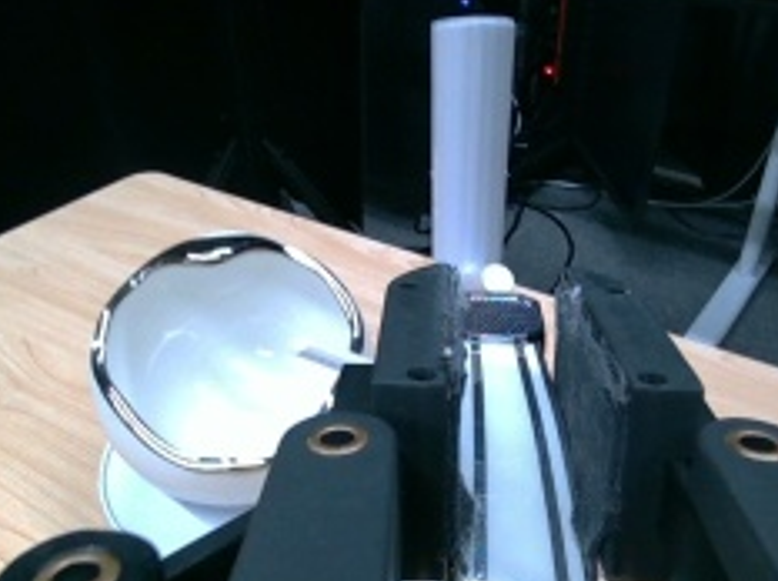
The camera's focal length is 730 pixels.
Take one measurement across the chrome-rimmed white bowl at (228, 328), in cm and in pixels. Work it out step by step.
Physical size ≈ 12.5 cm
Edge pixels: (133, 465), (294, 247)
Apparent size = √((294 - 133)² + (465 - 247)²) = 271 px
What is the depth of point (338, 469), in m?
0.068
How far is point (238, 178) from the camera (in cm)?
157.7
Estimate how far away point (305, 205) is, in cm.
161.3
